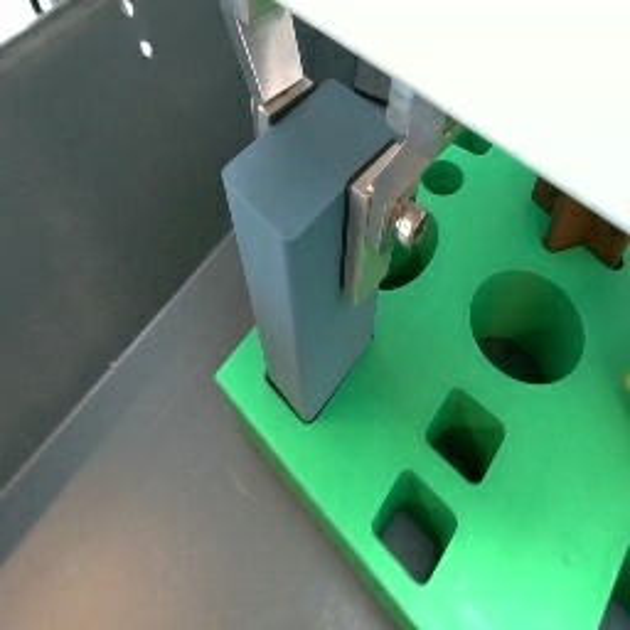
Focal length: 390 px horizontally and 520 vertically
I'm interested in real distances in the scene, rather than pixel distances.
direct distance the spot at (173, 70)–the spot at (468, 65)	9.9 inches
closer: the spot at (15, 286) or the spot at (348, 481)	The spot at (348, 481)
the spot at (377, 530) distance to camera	7.1 inches
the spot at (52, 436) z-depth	10.1 inches
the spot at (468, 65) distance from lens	2.5 inches
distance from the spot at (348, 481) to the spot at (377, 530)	1.1 inches
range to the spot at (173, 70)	10.3 inches
